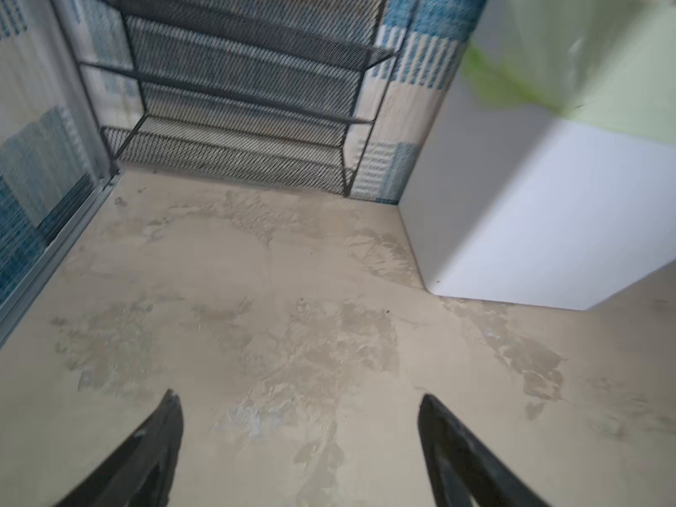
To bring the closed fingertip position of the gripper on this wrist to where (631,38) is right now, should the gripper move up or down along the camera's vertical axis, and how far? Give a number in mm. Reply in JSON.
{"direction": "up", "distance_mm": 185}

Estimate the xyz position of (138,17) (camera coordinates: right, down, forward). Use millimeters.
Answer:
(-242, -269, 307)

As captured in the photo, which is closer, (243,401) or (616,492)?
(243,401)

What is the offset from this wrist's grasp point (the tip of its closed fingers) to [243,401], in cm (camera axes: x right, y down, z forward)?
(-8.2, 9.0, 18.2)

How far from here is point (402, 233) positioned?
0.510m

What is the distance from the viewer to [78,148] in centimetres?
40.2

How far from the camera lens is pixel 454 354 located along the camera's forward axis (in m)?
0.381

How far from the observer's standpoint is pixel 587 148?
0.273 metres

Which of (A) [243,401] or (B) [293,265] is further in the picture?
(B) [293,265]

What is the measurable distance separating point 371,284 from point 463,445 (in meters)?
0.341

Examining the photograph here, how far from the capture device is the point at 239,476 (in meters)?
0.241

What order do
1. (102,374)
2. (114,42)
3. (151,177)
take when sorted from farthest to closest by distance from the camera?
1. (151,177)
2. (114,42)
3. (102,374)

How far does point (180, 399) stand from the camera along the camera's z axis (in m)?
0.261

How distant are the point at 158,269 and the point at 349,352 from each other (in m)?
0.260

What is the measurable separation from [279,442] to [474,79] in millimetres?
432

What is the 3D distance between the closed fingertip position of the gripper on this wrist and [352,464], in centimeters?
22.5

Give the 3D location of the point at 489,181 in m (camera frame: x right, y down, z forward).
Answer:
(0.161, -0.073, 0.330)

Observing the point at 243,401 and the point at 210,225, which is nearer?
the point at 243,401

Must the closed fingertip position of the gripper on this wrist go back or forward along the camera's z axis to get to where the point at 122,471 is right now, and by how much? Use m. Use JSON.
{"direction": "back", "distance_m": 0.036}

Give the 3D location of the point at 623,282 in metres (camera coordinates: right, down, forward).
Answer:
(0.377, 0.036, 0.438)

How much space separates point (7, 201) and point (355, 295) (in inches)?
17.85

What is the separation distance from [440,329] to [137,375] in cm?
36.1

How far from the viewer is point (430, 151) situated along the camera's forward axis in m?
0.454

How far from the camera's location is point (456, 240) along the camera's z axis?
378 mm

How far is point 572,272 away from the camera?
409 millimetres

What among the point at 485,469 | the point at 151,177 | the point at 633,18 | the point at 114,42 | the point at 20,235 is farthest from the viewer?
the point at 151,177

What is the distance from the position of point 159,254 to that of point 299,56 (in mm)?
318
